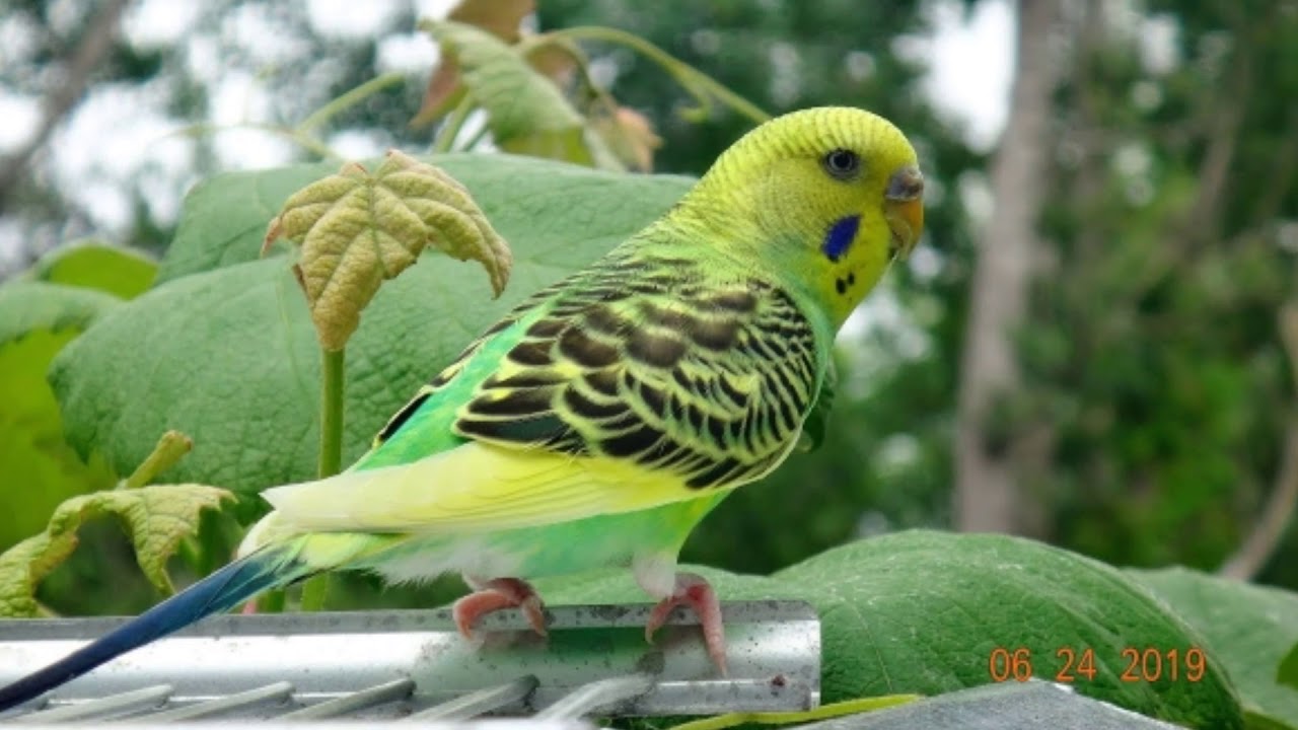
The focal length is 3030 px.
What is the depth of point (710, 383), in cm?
54.3
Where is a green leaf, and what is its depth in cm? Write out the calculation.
Position in the image: (269, 337)
Endpoints: (66, 420), (684, 180)
Apparent span = sqrt((684 - 66)^2 + (420 - 180)^2) = 663 px
Physical span ≈ 13.1 cm
Distance from the camera = focal length * physical span / apparent span = 3030 * 13.1 / 663 = 59.9 cm
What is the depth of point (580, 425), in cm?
52.7
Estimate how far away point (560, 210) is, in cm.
62.1
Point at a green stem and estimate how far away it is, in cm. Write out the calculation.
Position in the image: (329, 449)
Endpoints: (315, 608), (337, 351)
Apparent span = sqrt((337 - 315)^2 + (608 - 351)^2) = 258 px
Physical span ≈ 4.5 cm
Distance from the camera = focal length * physical span / apparent span = 3030 * 4.5 / 258 = 52.8 cm
